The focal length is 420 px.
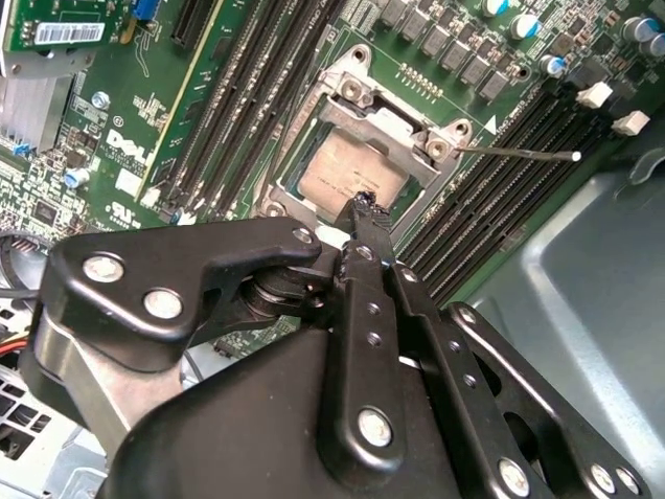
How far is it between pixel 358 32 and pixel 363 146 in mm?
47

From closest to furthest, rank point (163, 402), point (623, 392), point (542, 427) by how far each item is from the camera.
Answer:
point (163, 402), point (542, 427), point (623, 392)

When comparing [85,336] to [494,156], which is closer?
[85,336]

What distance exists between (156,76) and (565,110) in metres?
0.182

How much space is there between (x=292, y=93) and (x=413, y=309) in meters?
0.122

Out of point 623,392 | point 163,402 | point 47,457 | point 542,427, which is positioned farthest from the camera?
point 47,457

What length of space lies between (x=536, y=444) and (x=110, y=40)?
0.650 ft

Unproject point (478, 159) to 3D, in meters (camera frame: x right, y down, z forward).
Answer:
(0.068, -0.042, 0.192)

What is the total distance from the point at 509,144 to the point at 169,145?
152 mm

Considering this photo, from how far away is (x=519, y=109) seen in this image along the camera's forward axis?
180mm

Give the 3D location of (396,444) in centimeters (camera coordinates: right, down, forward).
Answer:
(1.0, 3.0, 6.3)

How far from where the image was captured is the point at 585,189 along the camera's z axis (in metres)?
0.194

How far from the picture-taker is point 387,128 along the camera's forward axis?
6.87 inches

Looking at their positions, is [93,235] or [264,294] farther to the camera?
[264,294]

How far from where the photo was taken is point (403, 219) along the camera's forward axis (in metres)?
0.209

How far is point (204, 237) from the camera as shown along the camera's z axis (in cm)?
9.1

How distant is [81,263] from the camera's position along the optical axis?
2.64 inches

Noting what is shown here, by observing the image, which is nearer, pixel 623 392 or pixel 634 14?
pixel 623 392

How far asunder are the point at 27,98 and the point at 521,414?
0.760 feet

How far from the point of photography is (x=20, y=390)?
0.792 ft

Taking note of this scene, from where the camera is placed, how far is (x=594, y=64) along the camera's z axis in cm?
16.1

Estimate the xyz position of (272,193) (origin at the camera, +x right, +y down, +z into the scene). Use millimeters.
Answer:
(-30, -28, 204)

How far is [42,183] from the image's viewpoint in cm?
22.1
